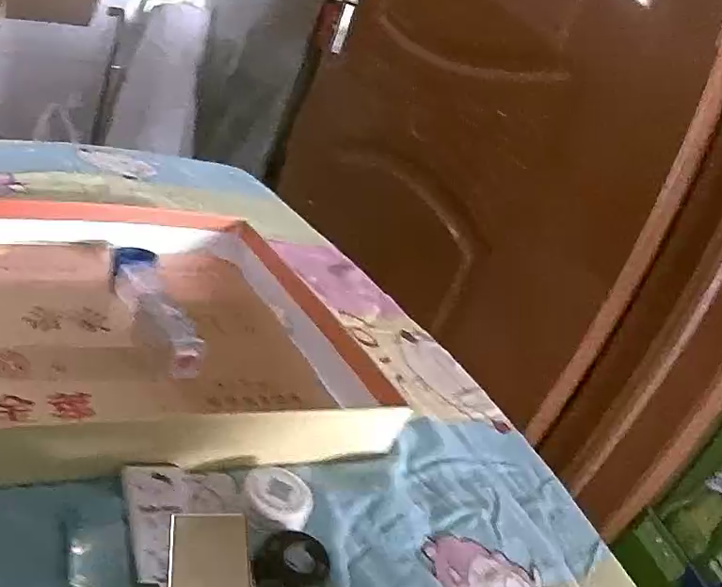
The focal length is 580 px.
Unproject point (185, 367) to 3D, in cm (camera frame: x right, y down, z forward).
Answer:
(-8.9, 3.7, 28.4)

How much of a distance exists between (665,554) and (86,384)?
685 mm

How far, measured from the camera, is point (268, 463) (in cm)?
25.2

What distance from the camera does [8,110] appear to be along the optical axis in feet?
5.710

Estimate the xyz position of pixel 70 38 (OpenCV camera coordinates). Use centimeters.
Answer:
(-95.0, -99.8, 178.0)

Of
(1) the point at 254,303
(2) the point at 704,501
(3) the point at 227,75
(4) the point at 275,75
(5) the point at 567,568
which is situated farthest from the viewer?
(3) the point at 227,75

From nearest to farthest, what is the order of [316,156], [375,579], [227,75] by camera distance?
1. [375,579]
2. [316,156]
3. [227,75]

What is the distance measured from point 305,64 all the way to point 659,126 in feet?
2.912

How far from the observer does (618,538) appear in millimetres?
655

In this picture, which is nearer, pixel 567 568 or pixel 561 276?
pixel 567 568

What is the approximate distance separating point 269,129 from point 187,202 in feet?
3.212

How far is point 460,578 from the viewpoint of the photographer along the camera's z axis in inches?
9.57

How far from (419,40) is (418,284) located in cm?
43.0

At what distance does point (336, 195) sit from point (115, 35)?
1365 millimetres

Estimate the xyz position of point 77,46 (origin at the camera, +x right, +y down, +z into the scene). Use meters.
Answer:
(-0.932, -0.966, 1.806)

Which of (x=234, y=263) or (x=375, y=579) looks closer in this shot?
(x=375, y=579)

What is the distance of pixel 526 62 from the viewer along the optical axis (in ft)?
2.454

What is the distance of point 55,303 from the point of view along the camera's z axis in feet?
0.953

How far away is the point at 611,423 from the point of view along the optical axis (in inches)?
25.01

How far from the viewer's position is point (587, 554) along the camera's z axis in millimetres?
310

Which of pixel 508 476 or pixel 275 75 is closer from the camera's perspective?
pixel 508 476

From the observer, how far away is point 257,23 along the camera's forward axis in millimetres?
1603

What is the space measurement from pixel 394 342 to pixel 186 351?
19.5 cm
